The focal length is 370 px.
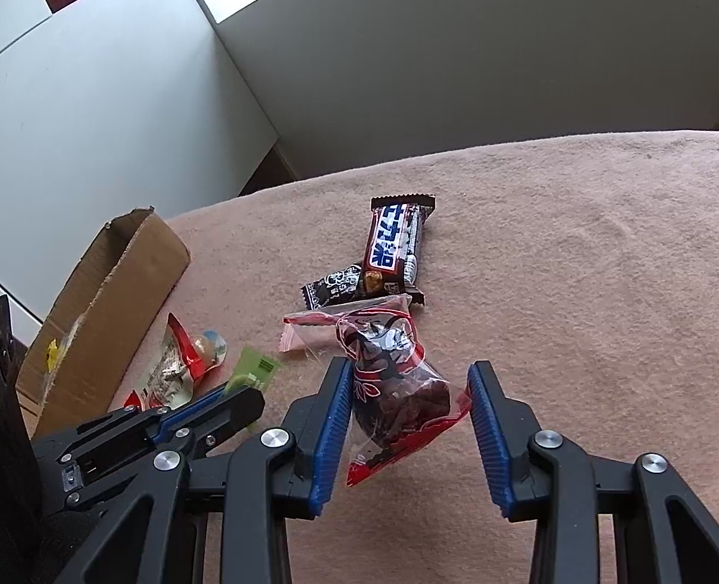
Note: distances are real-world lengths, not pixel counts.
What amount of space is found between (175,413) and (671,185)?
0.30m

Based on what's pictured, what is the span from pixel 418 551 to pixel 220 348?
0.17 m

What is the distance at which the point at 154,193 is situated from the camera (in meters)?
0.51

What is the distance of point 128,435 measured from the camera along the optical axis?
0.15 metres

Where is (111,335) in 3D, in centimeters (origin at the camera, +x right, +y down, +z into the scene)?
(-21.0, 3.8, 25.6)

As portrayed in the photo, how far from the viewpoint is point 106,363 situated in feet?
0.83

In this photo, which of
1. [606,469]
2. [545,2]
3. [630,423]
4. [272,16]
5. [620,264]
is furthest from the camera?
[272,16]

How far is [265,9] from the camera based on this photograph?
0.52 meters

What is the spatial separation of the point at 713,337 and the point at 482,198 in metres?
0.15

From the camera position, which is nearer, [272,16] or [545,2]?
[545,2]

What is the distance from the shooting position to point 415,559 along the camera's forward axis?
11.2 centimetres

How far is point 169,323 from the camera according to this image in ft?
0.78

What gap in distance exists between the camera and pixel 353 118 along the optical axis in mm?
688

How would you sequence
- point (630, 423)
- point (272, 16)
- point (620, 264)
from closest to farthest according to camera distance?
point (630, 423) < point (620, 264) < point (272, 16)

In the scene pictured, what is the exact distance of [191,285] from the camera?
0.30 metres

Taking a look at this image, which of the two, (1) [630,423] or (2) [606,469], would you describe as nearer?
(2) [606,469]

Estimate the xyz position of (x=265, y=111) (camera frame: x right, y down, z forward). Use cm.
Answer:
(-21.8, -39.1, 72.1)

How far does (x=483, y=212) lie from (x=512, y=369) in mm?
99

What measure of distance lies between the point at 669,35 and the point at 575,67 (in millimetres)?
203

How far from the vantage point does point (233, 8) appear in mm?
579

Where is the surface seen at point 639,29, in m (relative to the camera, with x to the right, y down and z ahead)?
(0.446, -0.436, 0.349)

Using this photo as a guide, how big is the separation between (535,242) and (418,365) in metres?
0.11

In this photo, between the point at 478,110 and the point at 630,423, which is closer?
the point at 630,423
